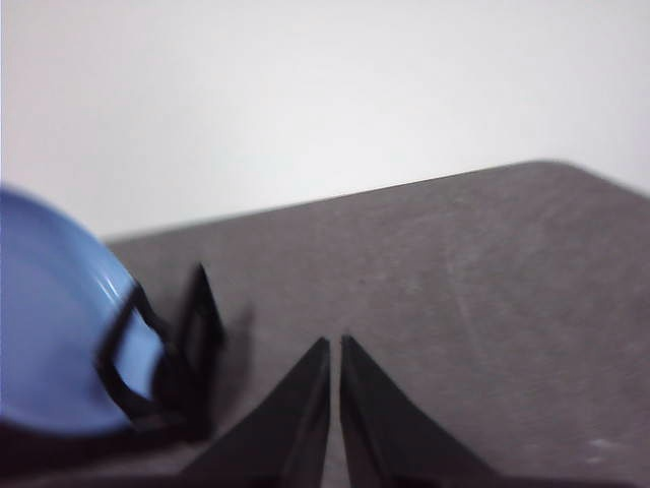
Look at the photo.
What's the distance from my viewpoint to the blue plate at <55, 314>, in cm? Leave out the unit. 35.2
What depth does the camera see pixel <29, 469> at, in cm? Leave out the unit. 31.2
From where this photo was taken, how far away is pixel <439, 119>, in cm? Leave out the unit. 71.1
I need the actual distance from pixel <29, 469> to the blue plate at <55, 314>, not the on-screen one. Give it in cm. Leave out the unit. 10.8
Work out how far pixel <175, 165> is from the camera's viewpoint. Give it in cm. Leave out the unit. 67.7
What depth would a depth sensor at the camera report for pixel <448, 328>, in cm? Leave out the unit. 38.4
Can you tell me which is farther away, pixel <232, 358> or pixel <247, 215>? pixel <247, 215>
